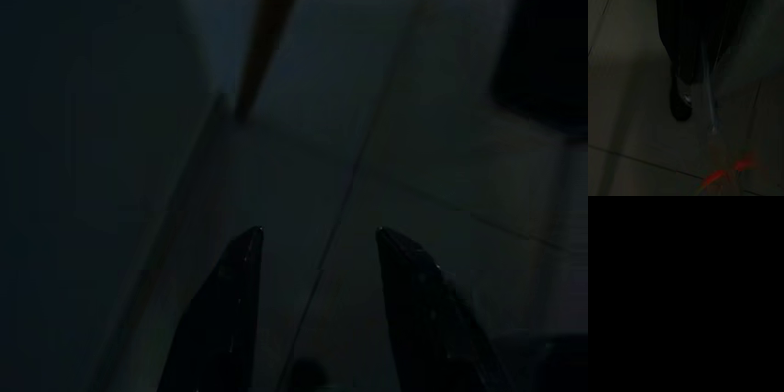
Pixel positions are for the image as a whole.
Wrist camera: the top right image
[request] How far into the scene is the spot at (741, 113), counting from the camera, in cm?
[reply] 64.4 cm.
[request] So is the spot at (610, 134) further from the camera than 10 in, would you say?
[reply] Yep.
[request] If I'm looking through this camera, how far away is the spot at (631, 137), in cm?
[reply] 62.5 cm.
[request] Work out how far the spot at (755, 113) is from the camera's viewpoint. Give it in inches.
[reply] 25.6 in.
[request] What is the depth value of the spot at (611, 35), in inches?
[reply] 26.7 in.
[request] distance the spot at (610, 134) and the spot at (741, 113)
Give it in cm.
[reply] 43.4 cm.
